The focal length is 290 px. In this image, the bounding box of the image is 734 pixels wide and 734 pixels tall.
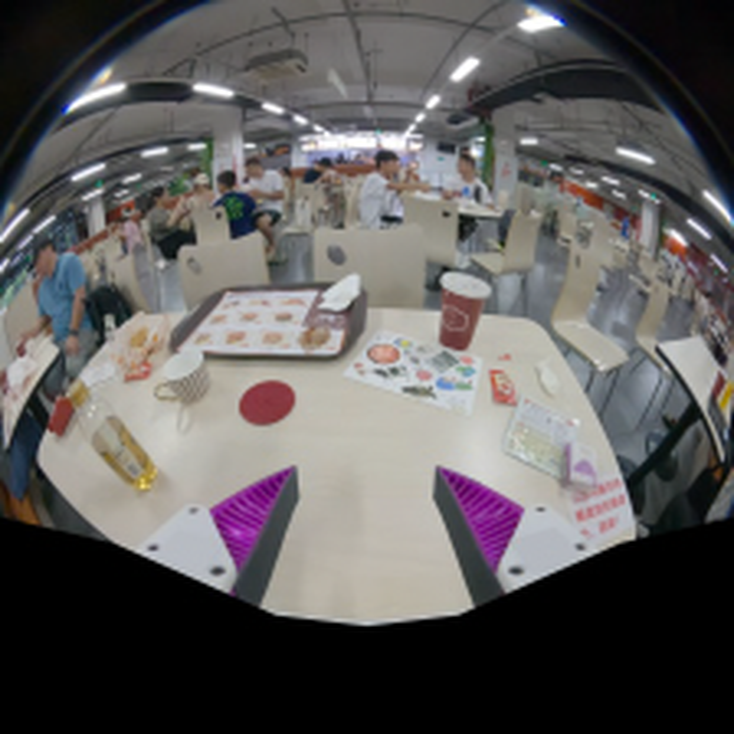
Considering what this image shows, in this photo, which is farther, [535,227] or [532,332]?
[535,227]

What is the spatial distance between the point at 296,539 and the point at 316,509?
4.4cm

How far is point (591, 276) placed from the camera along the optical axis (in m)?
1.073

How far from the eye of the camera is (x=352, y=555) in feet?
0.828

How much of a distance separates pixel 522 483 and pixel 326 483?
0.252m

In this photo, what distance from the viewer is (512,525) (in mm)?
84

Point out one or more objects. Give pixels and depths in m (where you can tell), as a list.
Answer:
- table (345, 460): 0.347 m
- clear bottle (122, 450)

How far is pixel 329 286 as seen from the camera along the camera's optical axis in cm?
69.8

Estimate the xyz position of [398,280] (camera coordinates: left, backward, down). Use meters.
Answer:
(-0.093, -0.879, -0.270)

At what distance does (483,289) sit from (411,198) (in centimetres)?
141.2

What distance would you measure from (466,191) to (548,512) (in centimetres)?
295.1

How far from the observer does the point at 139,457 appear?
0.885ft

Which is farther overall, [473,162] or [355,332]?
[473,162]

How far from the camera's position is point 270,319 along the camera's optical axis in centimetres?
58.7

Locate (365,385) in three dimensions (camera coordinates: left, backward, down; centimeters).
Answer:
(0.6, -45.3, 3.1)

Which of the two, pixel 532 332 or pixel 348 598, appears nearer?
pixel 348 598

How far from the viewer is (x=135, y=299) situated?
1.036m

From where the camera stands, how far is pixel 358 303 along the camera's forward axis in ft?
1.936
